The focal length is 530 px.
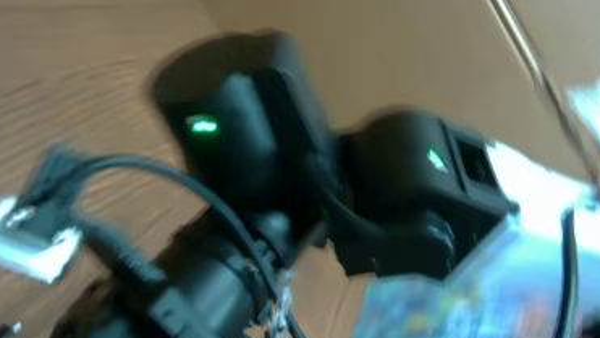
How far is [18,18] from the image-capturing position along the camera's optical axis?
0.55 metres

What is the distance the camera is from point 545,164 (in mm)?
906

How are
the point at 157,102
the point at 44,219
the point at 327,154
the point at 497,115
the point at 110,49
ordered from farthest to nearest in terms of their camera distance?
the point at 497,115 → the point at 110,49 → the point at 327,154 → the point at 157,102 → the point at 44,219

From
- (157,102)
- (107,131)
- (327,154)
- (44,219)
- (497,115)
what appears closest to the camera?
(44,219)

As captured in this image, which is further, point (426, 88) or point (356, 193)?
point (426, 88)

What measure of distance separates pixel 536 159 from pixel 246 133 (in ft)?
2.60

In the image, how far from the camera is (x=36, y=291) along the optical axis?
0.42 metres

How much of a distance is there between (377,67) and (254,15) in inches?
9.58

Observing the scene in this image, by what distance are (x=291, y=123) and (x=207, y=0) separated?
809 millimetres

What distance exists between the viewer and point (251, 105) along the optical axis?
23.6 centimetres

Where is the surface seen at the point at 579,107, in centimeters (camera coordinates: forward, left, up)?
(86.7, -44.9, 9.9)

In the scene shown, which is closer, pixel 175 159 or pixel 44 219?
pixel 44 219

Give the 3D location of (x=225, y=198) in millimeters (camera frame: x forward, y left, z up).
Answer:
(258, 37, -14)

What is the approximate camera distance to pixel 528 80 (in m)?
0.87

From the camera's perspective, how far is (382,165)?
25.8cm

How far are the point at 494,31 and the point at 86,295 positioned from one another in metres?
0.80

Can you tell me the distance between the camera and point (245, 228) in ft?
0.85

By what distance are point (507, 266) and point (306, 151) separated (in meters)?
0.12

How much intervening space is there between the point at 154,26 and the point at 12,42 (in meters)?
0.28

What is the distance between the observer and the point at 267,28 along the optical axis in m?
0.96

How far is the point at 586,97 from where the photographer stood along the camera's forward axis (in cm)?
86.1

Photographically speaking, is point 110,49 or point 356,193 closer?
point 356,193

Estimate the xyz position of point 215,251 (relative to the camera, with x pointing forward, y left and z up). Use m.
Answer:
(0.250, 0.041, -0.039)
